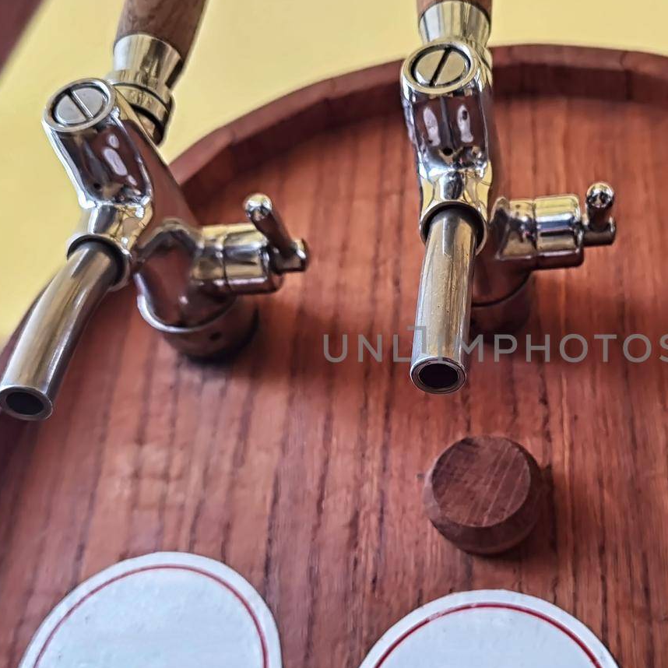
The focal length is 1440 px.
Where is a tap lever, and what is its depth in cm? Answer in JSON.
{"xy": [277, 235], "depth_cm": 50.7}
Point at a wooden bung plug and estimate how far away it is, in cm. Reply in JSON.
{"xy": [484, 494], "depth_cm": 47.5}
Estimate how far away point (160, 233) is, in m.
0.492
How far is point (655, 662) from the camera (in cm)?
46.4
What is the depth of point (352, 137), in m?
0.599
